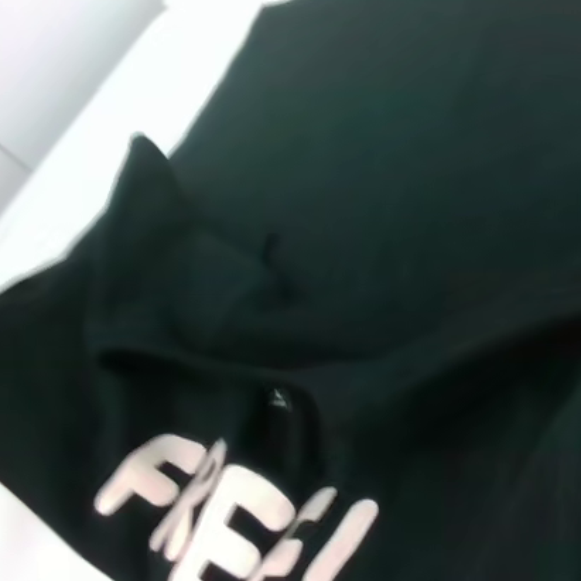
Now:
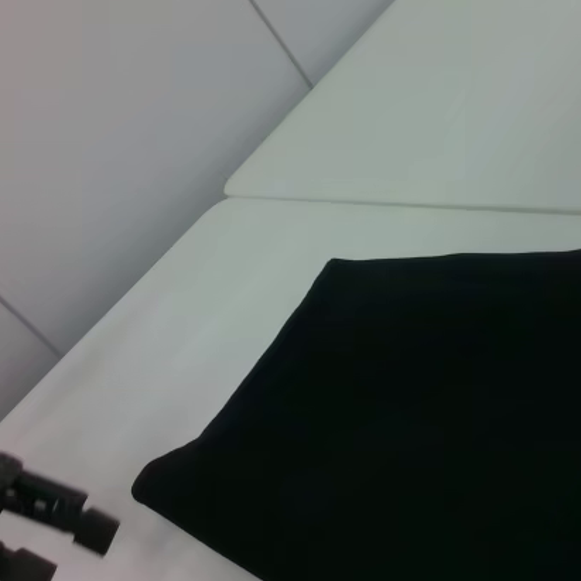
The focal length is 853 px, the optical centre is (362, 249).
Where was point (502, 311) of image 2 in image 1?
out of view
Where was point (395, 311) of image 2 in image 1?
[327, 11]
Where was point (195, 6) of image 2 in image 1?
out of view
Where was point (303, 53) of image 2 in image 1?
out of view
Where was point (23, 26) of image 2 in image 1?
out of view
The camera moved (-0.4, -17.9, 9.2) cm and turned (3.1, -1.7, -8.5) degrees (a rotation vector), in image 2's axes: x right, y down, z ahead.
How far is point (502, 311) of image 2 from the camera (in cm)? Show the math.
In image 1: out of view, so can't triangulate
Depth ~ 48.2 cm
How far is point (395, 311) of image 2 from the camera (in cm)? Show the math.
In image 1: (327, 11)
Lens distortion: small
Without the rotation = (327, 11) rotated by (-3.1, 1.7, 8.5) degrees = (384, 59)
Disparity in y = 59 - 311 = -252 px
Pixels from centre = 59 - 249 = -190 px
Depth = (focal length * move down - pixels from centre * move ahead) / disparity = (853 * (-17.9) - (-190) * 9.2) / (-252) = (-15268.7 - (-1748)) / (-252) = -13520.7 / (-252) = 53.7 cm
